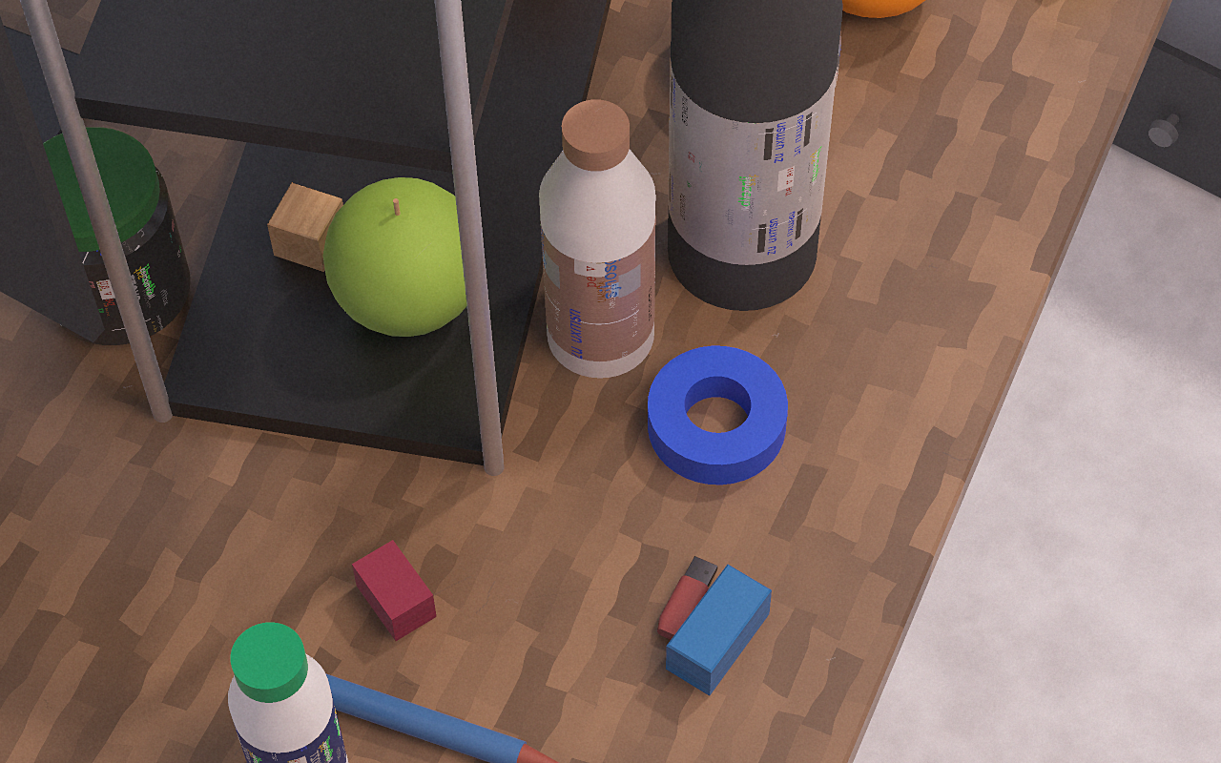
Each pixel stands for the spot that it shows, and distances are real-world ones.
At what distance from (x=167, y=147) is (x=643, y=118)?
0.250m

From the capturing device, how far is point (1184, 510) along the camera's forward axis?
2153 mm

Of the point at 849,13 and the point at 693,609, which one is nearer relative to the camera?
the point at 693,609

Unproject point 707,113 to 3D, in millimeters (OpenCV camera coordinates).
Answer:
(44, -121, 1101)

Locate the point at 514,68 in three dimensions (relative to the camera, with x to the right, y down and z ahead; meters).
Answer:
(-0.051, -0.165, 1.291)

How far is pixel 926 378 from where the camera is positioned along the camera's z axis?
3.937 ft

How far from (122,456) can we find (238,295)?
10.0cm

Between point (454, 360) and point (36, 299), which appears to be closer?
point (36, 299)

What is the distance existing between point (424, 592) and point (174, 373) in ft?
0.587

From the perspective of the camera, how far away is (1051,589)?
2112mm

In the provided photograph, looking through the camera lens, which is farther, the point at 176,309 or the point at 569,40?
the point at 569,40

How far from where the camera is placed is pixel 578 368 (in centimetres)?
119.9

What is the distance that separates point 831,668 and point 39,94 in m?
0.521

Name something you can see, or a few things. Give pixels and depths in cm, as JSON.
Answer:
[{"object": "USB stick", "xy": [686, 596], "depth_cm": 112.7}]

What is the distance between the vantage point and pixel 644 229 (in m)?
1.116

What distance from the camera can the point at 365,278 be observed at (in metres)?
1.149

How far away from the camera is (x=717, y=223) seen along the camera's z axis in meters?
1.165

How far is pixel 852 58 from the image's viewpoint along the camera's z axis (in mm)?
1309
